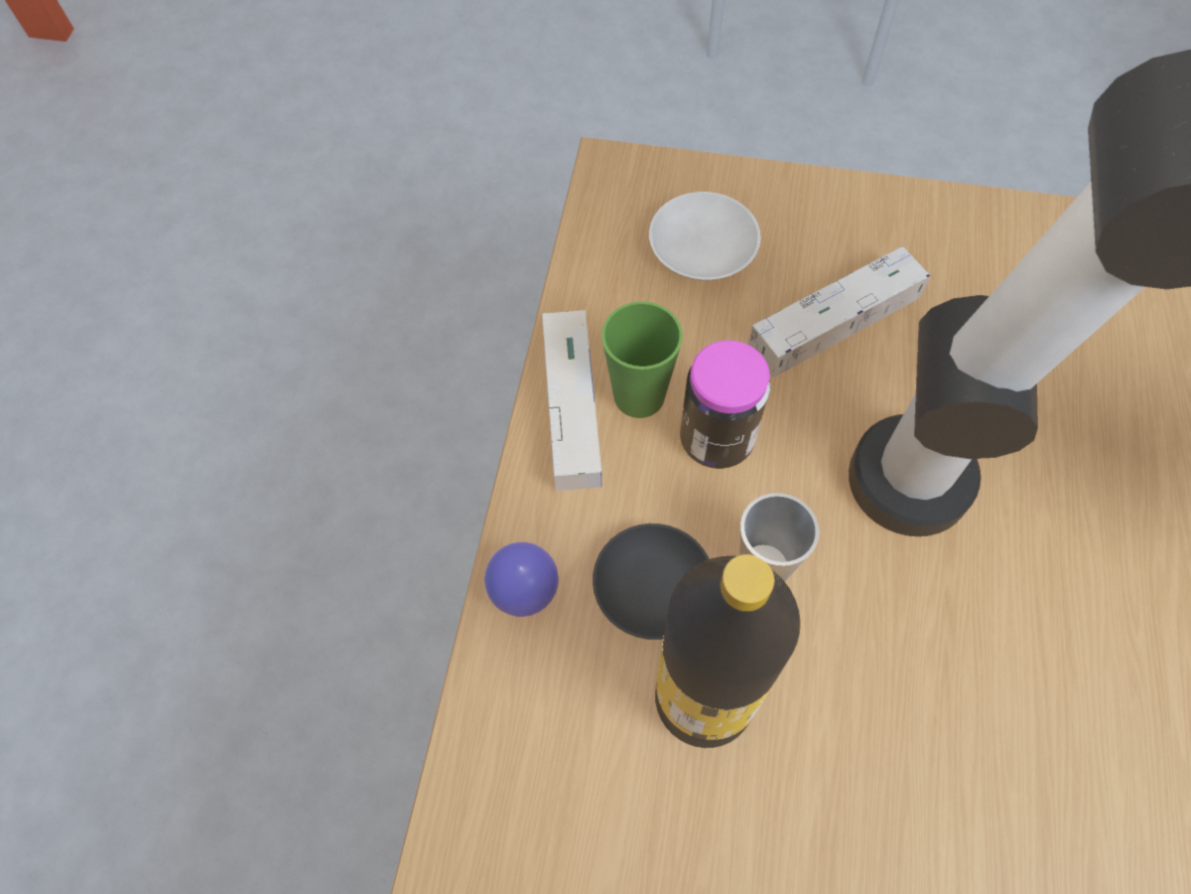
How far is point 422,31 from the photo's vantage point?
2411 mm

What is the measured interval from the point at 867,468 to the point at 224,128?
193.6 centimetres

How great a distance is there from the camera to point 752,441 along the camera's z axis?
91.9 cm

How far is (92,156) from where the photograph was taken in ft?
7.34

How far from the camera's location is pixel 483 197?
2161 mm

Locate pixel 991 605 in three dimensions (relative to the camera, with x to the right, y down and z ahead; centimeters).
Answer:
(36.2, 14.5, 87.9)

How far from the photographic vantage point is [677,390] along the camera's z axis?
0.99 meters

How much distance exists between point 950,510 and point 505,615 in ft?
1.38

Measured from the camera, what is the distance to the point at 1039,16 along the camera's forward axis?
94.33 inches

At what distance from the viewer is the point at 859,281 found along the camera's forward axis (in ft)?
3.27

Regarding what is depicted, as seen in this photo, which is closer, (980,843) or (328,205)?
(980,843)

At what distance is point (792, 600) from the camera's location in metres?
0.64

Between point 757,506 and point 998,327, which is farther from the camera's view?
point 757,506

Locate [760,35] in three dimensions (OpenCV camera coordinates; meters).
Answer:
(0.410, -1.021, 2.383)

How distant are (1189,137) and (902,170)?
177.2 centimetres

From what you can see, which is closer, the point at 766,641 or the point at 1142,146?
the point at 1142,146

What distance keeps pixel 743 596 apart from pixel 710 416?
1.031 ft
